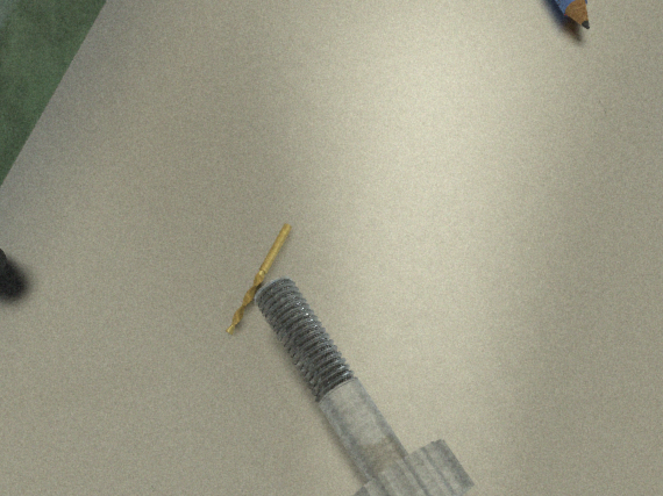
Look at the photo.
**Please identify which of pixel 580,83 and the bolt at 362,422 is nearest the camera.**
The bolt at 362,422 is closest.

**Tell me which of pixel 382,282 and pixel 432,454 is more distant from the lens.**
The more distant is pixel 382,282.

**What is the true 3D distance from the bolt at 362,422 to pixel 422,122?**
13.6 centimetres or so.

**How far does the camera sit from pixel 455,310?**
Roughly 25.9 centimetres from the viewpoint.

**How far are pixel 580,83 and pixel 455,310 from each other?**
Looks like 11.8 centimetres.

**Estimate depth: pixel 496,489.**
23.0 centimetres or so.

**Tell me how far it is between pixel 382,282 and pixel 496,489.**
8.2 centimetres

